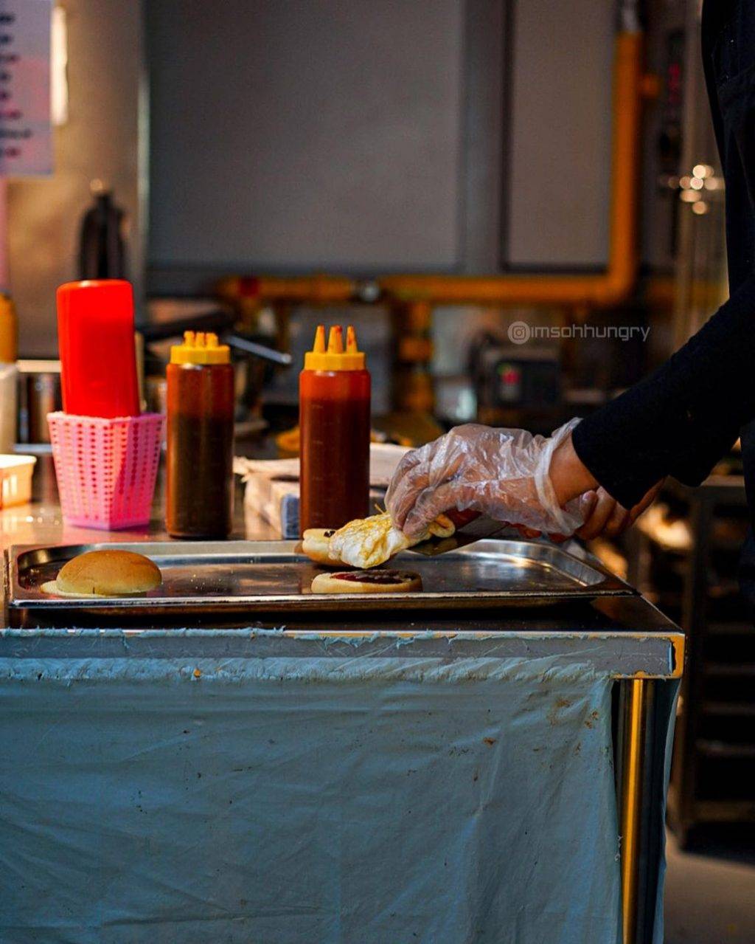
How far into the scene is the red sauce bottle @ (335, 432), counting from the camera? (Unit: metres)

2.13 m.

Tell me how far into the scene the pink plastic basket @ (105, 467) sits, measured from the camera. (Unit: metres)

2.26 m.

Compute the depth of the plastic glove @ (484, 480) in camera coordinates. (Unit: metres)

2.00 m.

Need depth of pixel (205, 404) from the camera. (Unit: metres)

2.18 m.

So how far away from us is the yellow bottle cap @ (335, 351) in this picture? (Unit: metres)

2.12 m.

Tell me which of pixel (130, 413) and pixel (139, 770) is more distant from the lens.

Pixel (130, 413).

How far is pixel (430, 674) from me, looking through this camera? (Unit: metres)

1.86 m.

